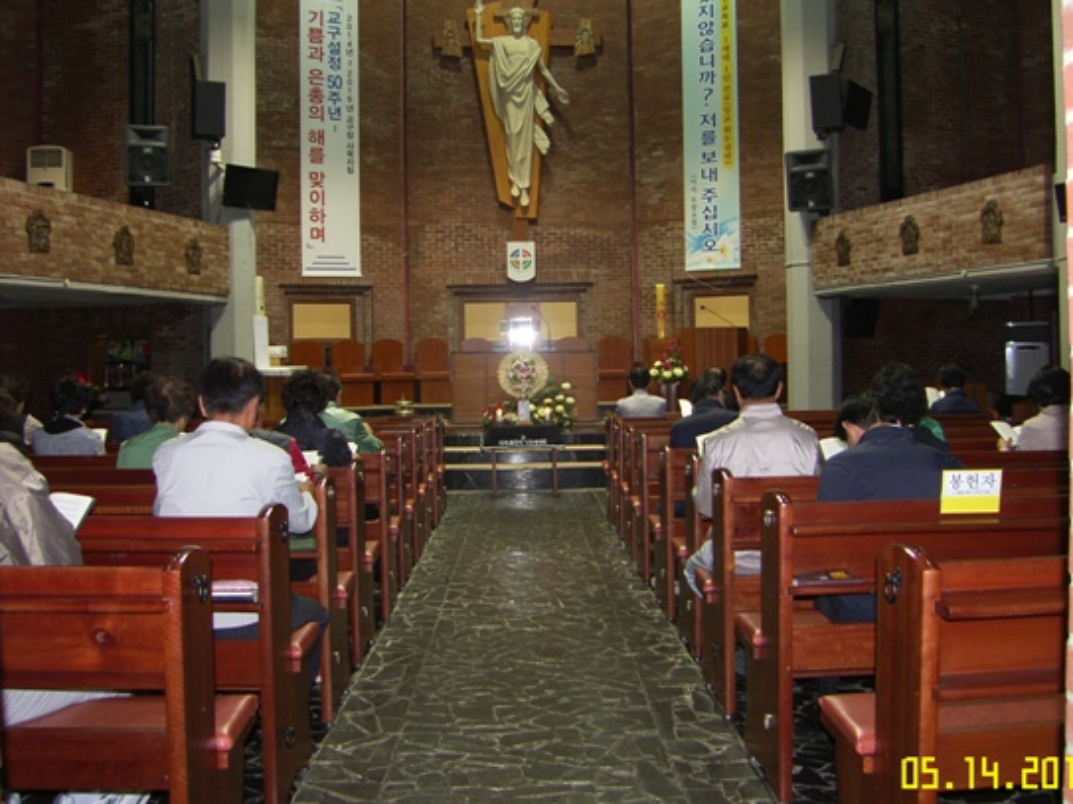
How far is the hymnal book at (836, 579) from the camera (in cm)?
325.0
